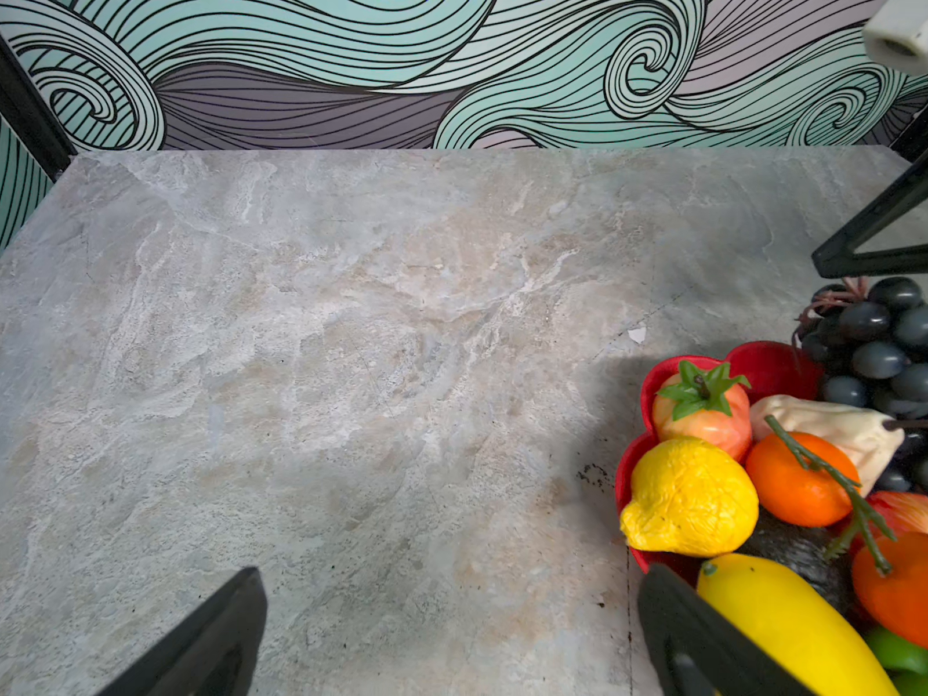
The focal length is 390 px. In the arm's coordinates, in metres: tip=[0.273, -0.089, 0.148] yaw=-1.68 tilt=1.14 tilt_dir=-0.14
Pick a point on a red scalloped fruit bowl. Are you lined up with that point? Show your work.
Red scalloped fruit bowl: pixel (779, 370)
Where the gripper would land if it went straight down: (433, 635)
Gap right in the picture ≈ 0.240 m
Gap up in the picture ≈ 0.144 m
Picture right, in the arm's axes = (cos(yaw), sin(yaw)) = (cos(-1.68), sin(-1.68)) = (-0.109, -0.994)
Picture up, in the arm's axes = (-sin(yaw), cos(yaw)) = (0.994, -0.109)
Move = gap right × picture right + gap up × picture up = 0.240 × (-0.109, -0.994) + 0.144 × (0.994, -0.109) = (0.117, -0.254) m
New position = tip + move = (0.273, -0.089) + (0.117, -0.254) = (0.390, -0.343) m
Length of the move = √(0.117² + (-0.254)²) = 0.280 m
Lined up (within 0.02 m)? 0.280 ≥ 0.02, so no
